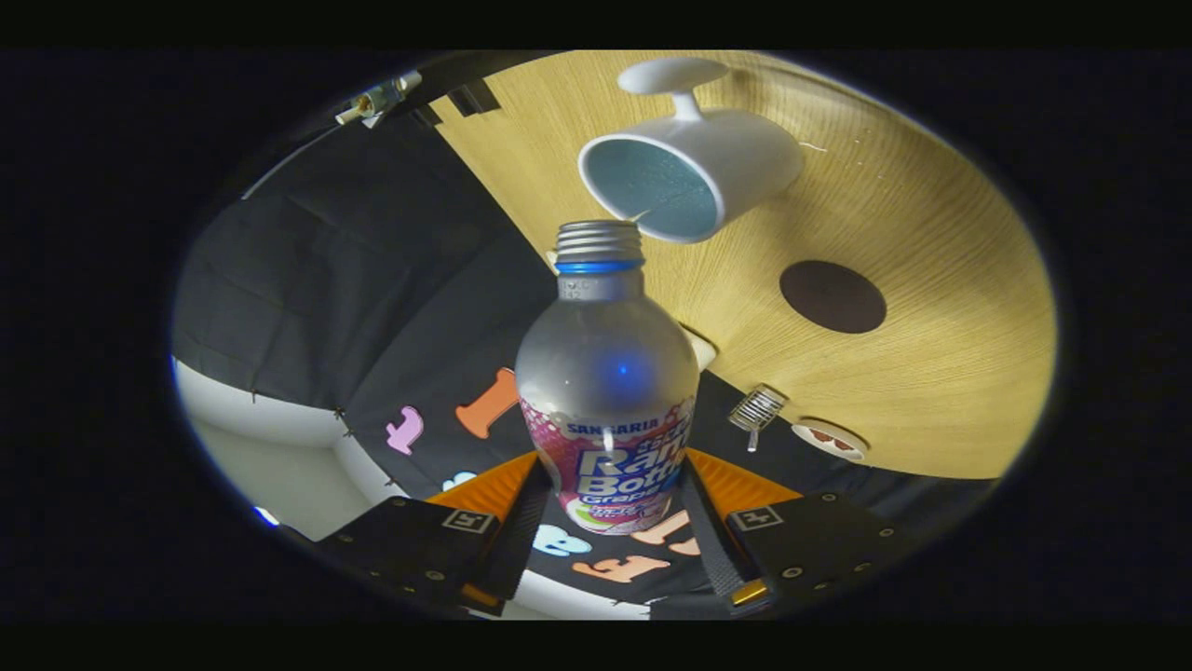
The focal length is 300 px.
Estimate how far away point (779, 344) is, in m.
0.264
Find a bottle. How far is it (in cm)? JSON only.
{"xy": [606, 366], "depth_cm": 8.5}
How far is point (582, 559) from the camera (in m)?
0.646
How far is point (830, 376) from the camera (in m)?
0.238
